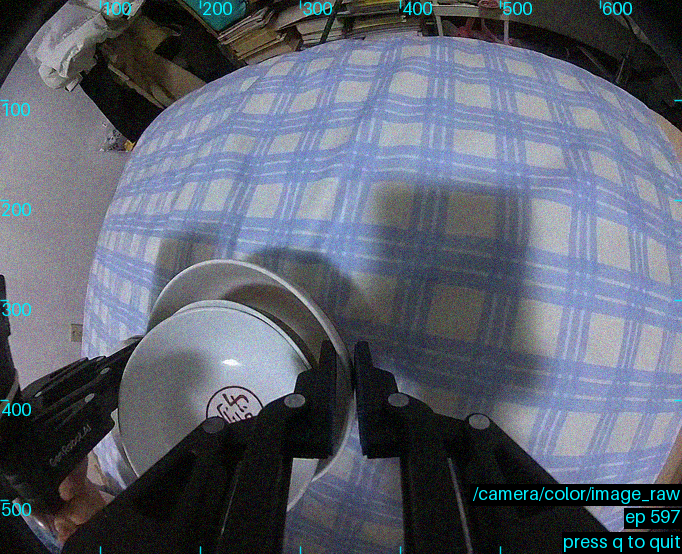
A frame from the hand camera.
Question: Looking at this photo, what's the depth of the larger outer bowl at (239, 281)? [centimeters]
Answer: 14.6 cm

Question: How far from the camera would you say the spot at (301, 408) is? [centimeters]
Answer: 7.5 cm

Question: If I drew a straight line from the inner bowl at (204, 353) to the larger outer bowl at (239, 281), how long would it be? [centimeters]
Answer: 5.2 cm

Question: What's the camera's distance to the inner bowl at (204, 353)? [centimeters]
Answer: 14.5 cm

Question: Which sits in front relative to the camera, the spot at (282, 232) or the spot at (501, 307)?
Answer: the spot at (501, 307)

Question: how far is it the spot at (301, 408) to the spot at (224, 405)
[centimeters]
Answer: 10.7 cm

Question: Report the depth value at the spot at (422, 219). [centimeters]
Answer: 14.3 cm

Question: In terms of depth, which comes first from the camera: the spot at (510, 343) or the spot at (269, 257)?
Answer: the spot at (510, 343)

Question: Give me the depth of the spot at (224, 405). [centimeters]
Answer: 14.9 cm

